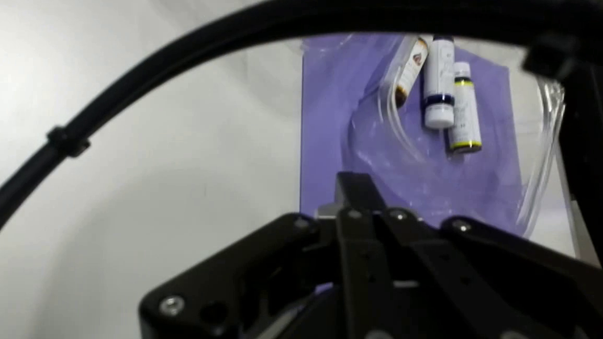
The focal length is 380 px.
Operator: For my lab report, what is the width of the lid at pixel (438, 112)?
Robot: 0.023 metres
